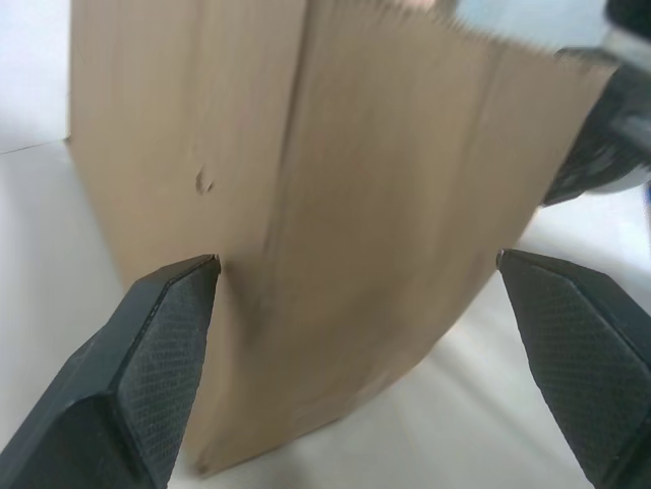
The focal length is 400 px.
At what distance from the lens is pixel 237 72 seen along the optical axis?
7.4cm

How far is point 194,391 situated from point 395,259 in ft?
0.169

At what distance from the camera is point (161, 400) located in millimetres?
66

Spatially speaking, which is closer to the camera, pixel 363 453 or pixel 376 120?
pixel 376 120

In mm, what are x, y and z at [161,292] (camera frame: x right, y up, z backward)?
(-29, -9, -70)

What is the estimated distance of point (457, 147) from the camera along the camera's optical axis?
3.35 inches

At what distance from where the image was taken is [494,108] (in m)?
0.085

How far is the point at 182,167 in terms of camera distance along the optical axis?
3.95 inches

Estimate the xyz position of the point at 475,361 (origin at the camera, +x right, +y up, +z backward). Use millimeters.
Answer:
(74, -59, -199)

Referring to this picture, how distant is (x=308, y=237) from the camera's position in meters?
0.076

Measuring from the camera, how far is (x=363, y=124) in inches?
2.66

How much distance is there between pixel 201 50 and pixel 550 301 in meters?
0.089

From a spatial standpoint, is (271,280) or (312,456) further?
(312,456)

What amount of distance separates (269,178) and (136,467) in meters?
0.050

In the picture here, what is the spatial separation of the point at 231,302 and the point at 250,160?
0.108ft

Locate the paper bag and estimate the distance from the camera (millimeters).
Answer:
[337,256], 83 millimeters

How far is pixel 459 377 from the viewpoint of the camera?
0.620 ft

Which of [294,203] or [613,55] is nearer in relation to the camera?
[294,203]
